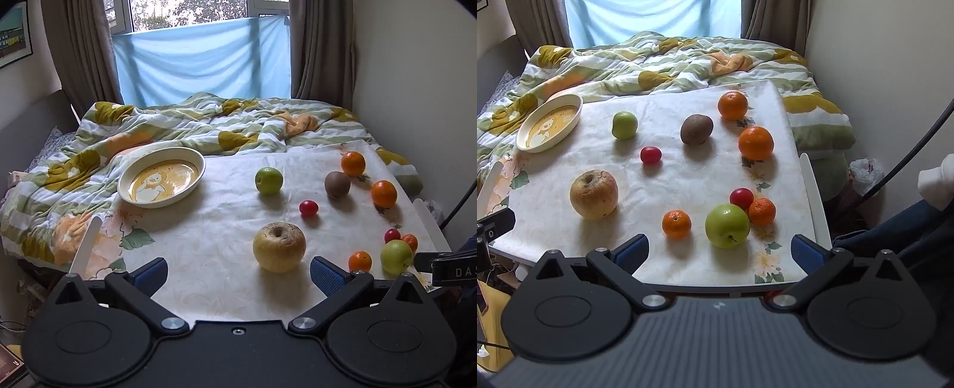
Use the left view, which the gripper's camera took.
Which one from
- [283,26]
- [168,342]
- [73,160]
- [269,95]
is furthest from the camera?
[269,95]

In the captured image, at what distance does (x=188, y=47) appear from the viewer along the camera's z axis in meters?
1.231

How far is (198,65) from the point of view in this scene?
133.4 cm

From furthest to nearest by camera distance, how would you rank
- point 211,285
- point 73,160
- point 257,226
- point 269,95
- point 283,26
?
point 269,95 → point 283,26 → point 73,160 → point 257,226 → point 211,285

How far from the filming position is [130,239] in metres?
0.359

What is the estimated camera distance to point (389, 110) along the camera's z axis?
902 millimetres

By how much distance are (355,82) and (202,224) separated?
4.762 feet

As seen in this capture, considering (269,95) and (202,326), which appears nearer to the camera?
(202,326)

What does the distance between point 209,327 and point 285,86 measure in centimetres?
176.1

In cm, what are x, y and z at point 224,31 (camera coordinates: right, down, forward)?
(-9.4, -120.9, 116.8)

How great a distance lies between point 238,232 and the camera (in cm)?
35.8

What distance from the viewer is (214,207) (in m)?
0.400

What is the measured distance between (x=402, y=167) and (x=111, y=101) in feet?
5.744

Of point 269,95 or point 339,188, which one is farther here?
point 269,95

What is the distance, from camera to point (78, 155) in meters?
0.850

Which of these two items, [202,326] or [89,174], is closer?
[202,326]

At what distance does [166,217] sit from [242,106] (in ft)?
3.356

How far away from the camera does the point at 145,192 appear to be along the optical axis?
17.22 inches

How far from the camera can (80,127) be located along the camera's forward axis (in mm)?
927

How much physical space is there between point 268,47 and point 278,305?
1.620 meters

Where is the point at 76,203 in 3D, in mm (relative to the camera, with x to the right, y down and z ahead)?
(-650, -20, 722)

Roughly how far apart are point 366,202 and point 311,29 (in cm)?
129.0

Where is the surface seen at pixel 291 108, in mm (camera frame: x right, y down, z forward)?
(304, -574, 1168)
